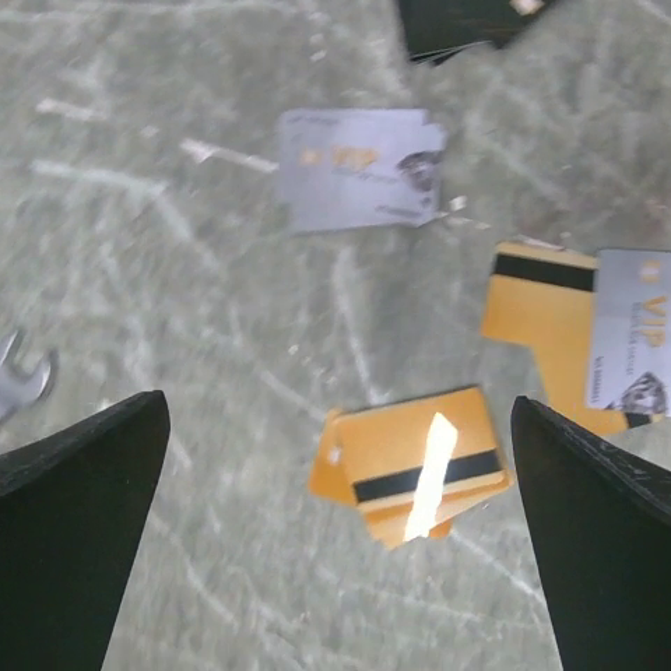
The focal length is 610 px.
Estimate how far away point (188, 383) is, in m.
0.38
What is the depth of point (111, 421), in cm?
11.9
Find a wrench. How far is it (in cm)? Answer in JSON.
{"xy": [16, 390], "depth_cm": 40.2}
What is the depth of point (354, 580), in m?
0.36
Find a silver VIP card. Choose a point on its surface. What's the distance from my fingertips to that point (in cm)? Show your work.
Where the fingertips would meet: pixel (337, 410), depth ≈ 14.9 cm
Silver VIP card: pixel (649, 283), depth ≈ 31.6 cm
Ahead = object depth − fingertip depth = 31.6 − 14.9 = 16.7 cm
Right of the fingertips ≈ 15.7 cm
Down from the fingertips ≈ -4.7 cm
Total distance = √(ahead² + right² + down²) = √(16.7² + 15.7² + (-4.7)²) = 23.4 cm
